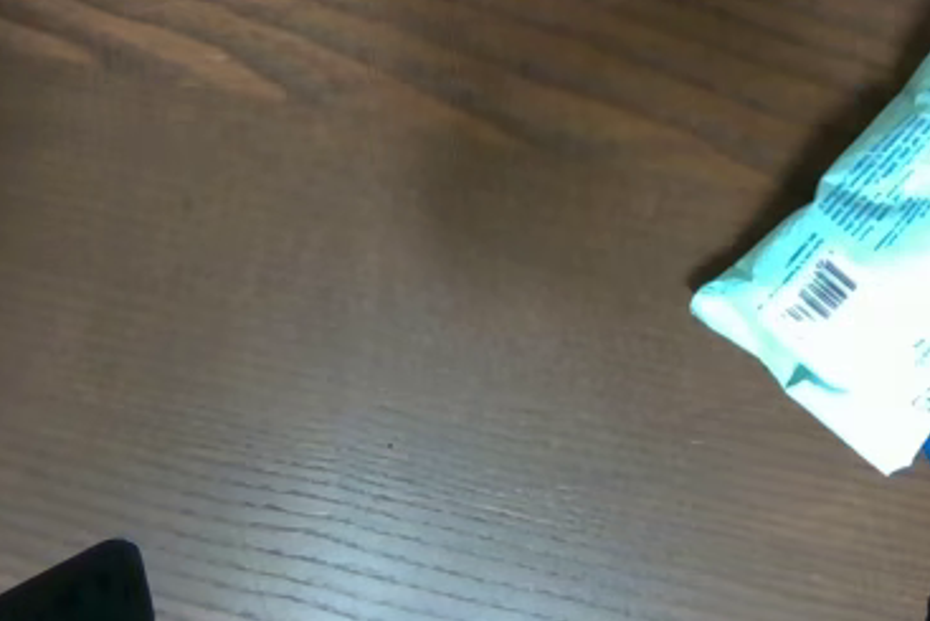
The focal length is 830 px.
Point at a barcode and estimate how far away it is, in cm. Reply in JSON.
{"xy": [824, 292], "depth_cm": 24.0}
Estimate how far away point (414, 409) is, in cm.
26.1
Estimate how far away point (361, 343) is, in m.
0.26
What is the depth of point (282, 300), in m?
0.26
